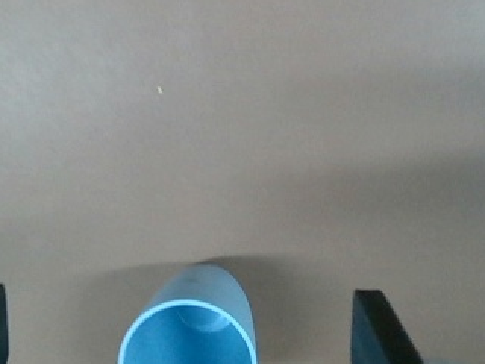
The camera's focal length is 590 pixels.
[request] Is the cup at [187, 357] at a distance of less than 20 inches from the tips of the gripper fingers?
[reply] Yes
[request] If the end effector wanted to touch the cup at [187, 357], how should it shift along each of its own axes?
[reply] 0.4 inches left, 5.4 inches down, 9.0 inches forward
